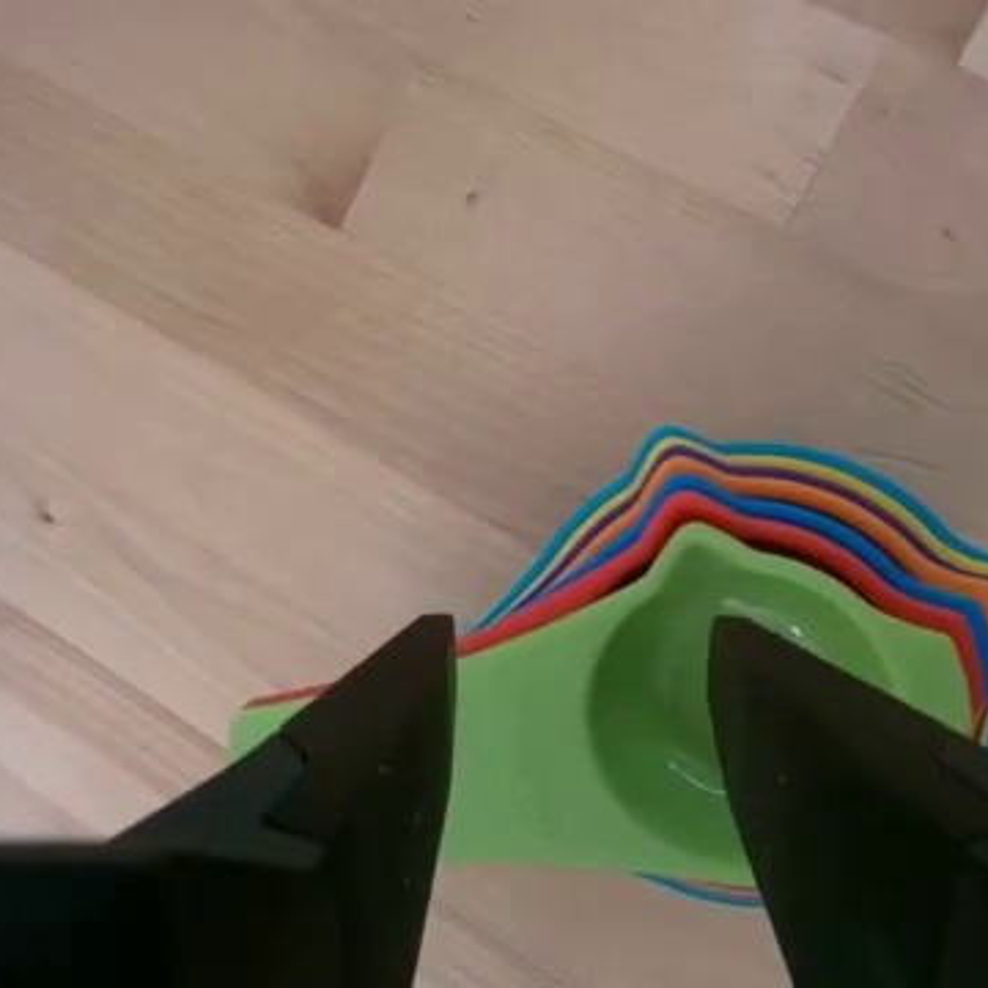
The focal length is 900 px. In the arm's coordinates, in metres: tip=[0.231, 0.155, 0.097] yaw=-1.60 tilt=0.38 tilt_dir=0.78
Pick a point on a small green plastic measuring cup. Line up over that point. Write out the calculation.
Small green plastic measuring cup: pixel (585, 786)
Going straight down, the gripper lands at: (641, 585)
Error right in the image ≈ -0.008 m
Error up in the image ≈ -0.033 m
Image right, in the arm's axes = (cos(yaw), sin(yaw)) = (cos(-1.60), sin(-1.60)) = (-0.029, -1.000)
Image up, in the arm's axes = (-sin(yaw), cos(yaw)) = (1.000, -0.029)
Move = error right · image right + error up · image up = -0.008 · (-0.029, -1.000) + (-0.033) · (1.000, -0.029) = (-0.033, 0.009) m
Goal = tip + move = (0.231, 0.155) + (-0.033, 0.009) = (0.198, 0.164) m
Length of the move = √((-0.033)² + 0.009²) = 0.034 m
Lined up before moving (within 0.02 m)? 0.034 ≥ 0.02, so no
